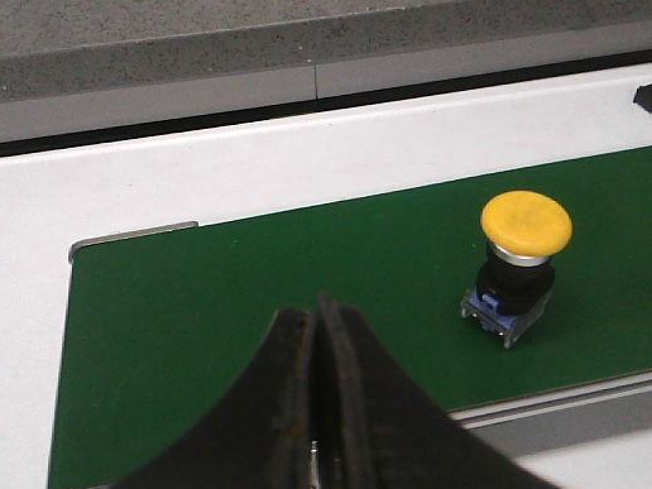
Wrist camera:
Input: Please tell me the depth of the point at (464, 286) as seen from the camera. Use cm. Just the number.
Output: 34
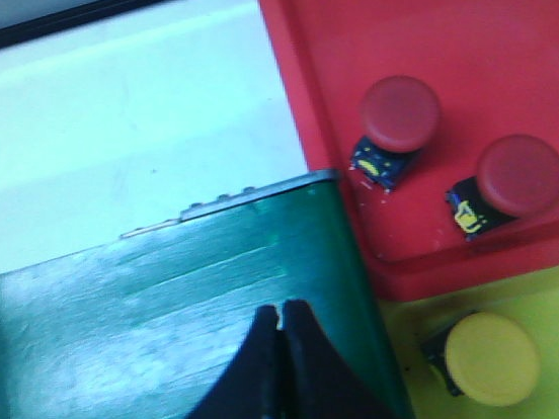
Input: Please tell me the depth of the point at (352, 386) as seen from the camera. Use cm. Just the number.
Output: 8
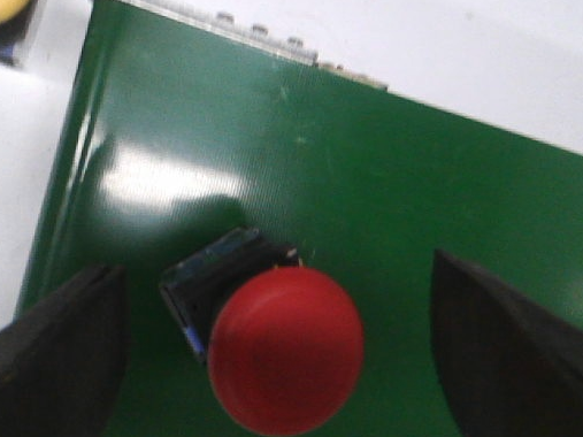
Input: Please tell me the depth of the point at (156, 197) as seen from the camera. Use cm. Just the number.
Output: 19
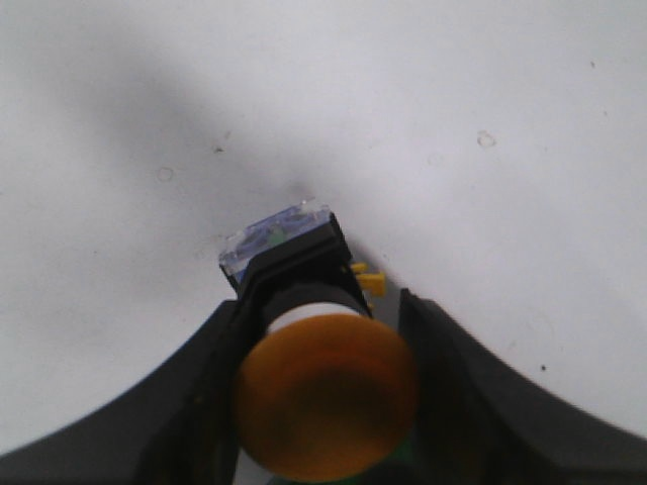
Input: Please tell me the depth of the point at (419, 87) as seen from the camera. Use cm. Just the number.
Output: 19
